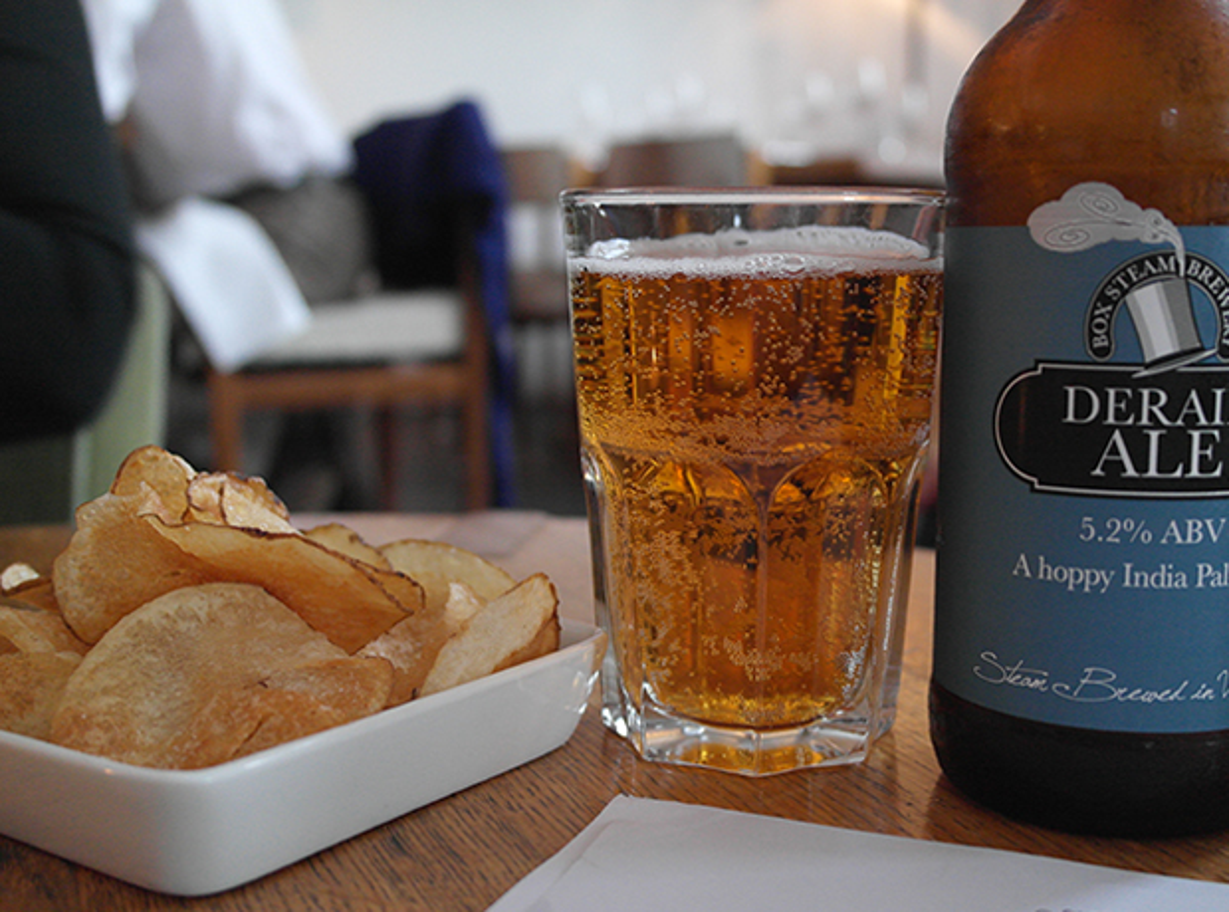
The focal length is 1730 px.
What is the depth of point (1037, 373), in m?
1.439
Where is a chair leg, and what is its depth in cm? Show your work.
Pixel: (476, 455)
Edge pixels: (472, 395), (480, 508)
Size in pixels = √((480 − 472)² + (508 − 395)²) = 113 px
Real size ≈ 21.0 cm
Depth = focal length × real size / size in pixels = 1730 × 21.0 / 113 = 321.5 cm
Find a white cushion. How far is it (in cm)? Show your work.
Pixel: (377, 332)
Edge pixels: (256, 361), (462, 318)
Size in pixels = √((462 − 256)² + (361 − 318)²) = 210 px
Real size ≈ 38.0 cm
Depth = focal length × real size / size in pixels = 1730 × 38.0 / 210 = 313.0 cm
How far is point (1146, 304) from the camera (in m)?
1.421
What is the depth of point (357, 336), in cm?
309.0
